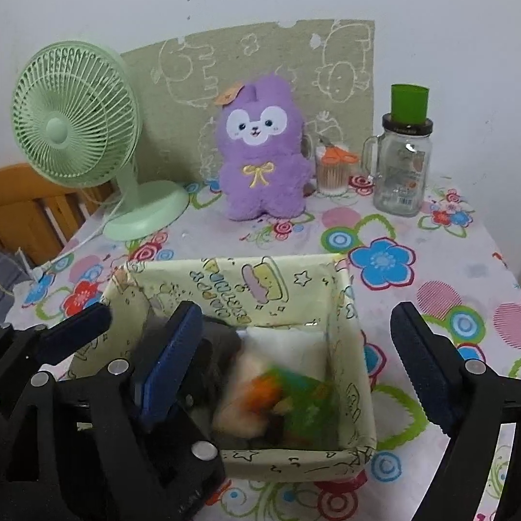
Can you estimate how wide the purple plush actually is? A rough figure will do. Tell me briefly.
121 mm or so.
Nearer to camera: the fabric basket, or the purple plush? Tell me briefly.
the fabric basket
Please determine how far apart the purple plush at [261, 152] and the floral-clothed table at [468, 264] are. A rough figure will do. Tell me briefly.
Around 317 mm, point to point.
